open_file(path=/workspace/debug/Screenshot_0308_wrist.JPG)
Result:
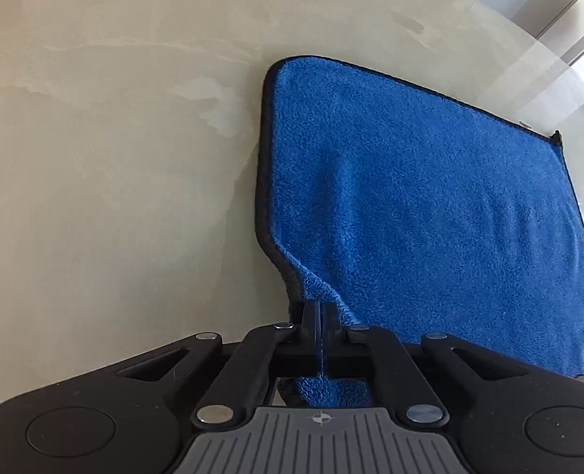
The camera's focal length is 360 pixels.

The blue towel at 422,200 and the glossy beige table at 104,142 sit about 20.4 centimeters from each other.
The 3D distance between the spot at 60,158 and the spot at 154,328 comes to 11.0 centimeters.
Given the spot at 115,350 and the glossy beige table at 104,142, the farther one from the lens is the glossy beige table at 104,142.
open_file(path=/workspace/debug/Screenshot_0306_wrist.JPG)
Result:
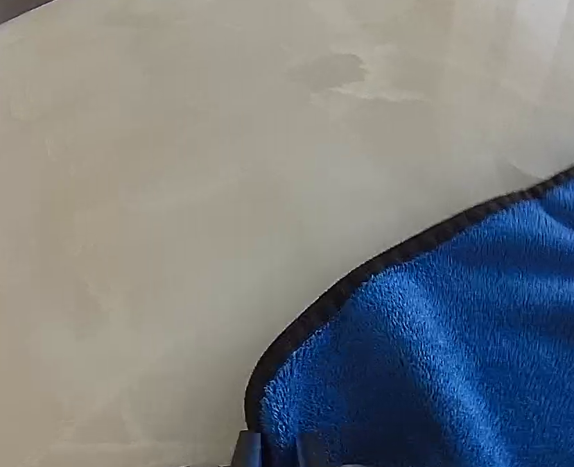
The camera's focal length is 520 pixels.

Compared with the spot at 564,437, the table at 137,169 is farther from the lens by 8.7 centimeters.
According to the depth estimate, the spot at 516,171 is 22.2 centimeters from the camera.
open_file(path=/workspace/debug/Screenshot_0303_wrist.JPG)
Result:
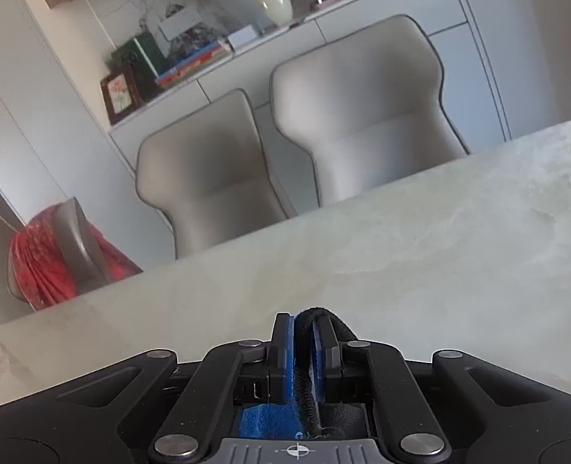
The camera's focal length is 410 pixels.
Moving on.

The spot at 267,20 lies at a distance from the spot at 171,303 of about 118.0 centimeters.
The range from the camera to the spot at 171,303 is 59.2 centimeters.
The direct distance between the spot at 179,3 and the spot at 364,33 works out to 83.6 centimeters.
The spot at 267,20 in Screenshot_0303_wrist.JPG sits 138.3 centimeters from the camera.
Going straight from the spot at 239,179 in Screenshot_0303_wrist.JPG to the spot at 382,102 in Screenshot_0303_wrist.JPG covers 44.5 centimeters.
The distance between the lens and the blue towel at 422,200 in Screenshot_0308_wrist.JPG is 22.9 centimeters.
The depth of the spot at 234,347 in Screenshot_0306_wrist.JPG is 17.5 centimeters.
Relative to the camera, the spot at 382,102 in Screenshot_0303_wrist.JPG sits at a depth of 101.0 centimeters.
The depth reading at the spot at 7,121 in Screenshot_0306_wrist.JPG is 27.5 centimeters.
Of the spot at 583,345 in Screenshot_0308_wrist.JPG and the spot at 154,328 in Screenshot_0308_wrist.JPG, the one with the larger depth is the spot at 583,345 in Screenshot_0308_wrist.JPG.
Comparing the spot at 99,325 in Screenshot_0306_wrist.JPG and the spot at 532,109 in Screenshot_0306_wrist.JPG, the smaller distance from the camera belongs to the spot at 99,325 in Screenshot_0306_wrist.JPG.
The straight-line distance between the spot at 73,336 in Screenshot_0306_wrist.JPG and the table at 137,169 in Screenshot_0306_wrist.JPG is 8.6 centimeters.
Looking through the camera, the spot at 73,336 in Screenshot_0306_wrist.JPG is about 18.2 centimeters away.
